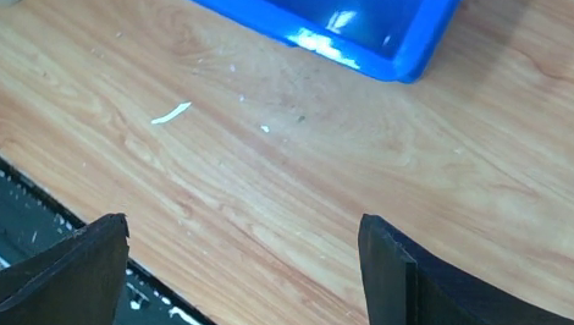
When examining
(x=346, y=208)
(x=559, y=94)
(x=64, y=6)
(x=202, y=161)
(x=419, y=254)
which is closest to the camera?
(x=419, y=254)

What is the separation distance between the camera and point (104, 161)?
0.391 meters

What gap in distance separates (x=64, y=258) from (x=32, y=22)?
0.364 m

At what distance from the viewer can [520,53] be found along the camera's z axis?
11.77 inches

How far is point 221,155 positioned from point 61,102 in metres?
0.142

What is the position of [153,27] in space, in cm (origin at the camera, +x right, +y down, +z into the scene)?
(-9.6, -9.7, 37.0)

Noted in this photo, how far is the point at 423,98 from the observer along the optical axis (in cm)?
31.7

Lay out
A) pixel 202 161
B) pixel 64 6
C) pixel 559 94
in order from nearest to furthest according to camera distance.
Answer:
1. pixel 559 94
2. pixel 202 161
3. pixel 64 6

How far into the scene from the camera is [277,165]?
34.8 centimetres

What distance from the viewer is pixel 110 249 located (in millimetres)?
128

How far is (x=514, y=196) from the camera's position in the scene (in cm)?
30.5

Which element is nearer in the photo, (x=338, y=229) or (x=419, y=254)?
(x=419, y=254)

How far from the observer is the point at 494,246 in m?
0.310

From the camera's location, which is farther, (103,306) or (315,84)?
(315,84)

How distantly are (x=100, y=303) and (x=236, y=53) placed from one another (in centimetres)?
25.5

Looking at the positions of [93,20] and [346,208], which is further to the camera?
[93,20]

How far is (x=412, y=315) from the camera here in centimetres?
9.6

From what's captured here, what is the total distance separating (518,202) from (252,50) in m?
0.188

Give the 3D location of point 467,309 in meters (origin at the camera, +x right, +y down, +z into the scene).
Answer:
(0.027, 0.022, 0.080)

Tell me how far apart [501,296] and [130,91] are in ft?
1.100

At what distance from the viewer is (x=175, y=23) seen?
0.364 metres

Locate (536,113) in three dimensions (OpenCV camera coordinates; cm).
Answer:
(13.9, -2.8, 29.9)
